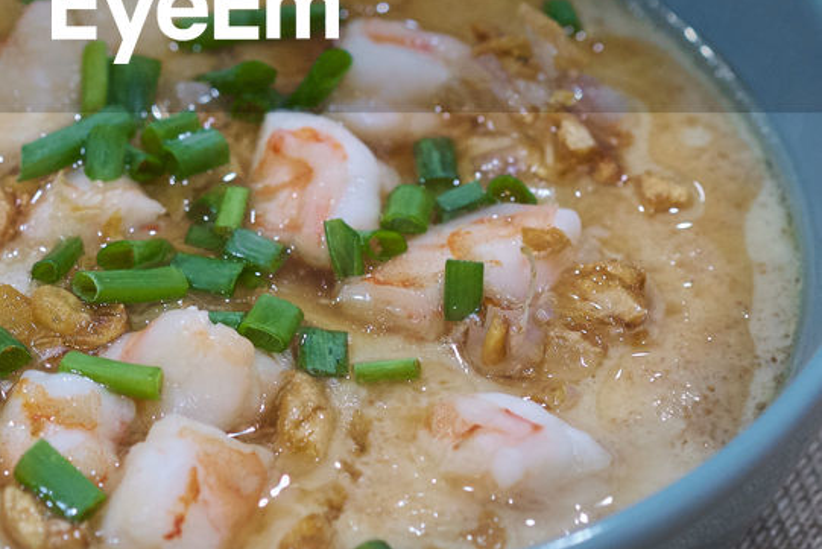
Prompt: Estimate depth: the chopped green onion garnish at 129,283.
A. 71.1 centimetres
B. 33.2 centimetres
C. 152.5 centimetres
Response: B

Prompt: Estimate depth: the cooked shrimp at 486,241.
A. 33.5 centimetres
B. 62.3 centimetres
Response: A

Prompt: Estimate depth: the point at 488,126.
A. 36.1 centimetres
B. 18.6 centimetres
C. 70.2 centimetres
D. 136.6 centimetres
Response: A

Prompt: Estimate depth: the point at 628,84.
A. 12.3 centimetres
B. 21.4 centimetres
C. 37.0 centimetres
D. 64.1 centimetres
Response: C

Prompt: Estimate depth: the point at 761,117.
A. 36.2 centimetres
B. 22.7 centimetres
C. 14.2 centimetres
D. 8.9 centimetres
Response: A

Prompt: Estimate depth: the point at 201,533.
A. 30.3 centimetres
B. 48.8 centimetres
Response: A

